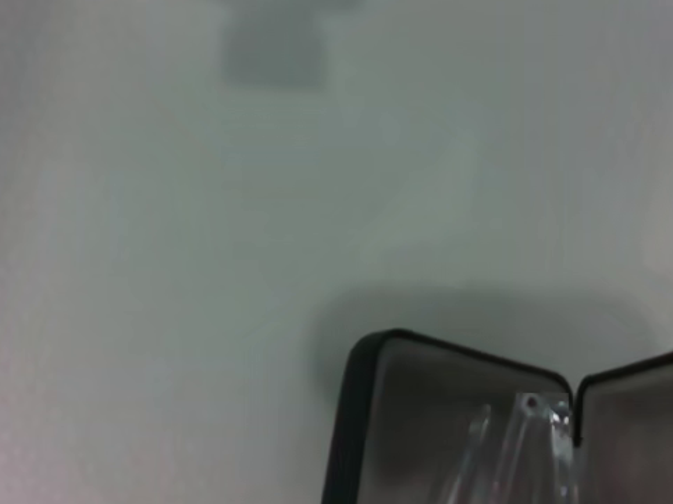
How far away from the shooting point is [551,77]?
0.834 ft

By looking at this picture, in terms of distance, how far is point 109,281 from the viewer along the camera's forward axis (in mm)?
217

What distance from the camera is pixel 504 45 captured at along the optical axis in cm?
25.3

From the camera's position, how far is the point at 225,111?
23.1cm

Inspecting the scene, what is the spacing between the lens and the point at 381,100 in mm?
241

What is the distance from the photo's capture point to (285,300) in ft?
0.740

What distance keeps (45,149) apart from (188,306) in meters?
0.055

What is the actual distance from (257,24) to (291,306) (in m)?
0.081

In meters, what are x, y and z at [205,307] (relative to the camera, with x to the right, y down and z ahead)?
(-0.034, 0.015, 0.221)

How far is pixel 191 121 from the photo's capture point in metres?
0.229

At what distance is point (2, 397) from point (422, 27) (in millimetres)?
153

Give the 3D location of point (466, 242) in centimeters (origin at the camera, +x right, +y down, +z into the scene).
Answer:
(3.7, -0.3, 23.9)

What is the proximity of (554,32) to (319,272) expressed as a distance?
0.347 feet

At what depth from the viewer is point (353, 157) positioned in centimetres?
23.6

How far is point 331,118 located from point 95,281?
0.078m

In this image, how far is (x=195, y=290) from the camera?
0.221 m

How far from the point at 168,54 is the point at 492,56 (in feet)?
0.312

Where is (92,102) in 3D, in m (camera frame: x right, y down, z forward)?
(-0.065, -0.040, 0.224)
